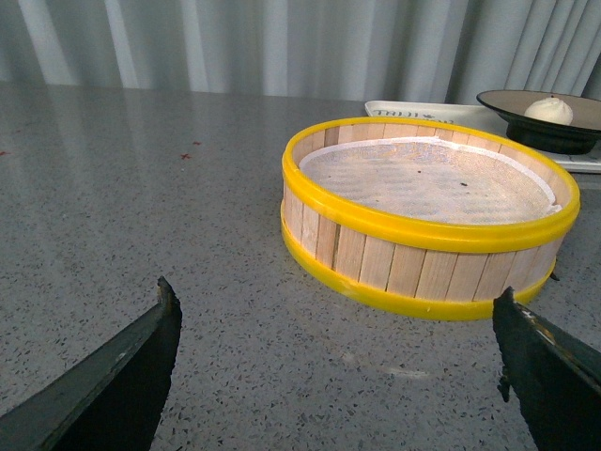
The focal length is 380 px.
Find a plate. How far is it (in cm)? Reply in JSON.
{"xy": [575, 138], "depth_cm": 45.9}
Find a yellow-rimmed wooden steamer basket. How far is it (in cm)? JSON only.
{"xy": [414, 267], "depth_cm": 21.6}
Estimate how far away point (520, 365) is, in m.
0.088
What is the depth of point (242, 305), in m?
0.238
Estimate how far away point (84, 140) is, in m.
0.481
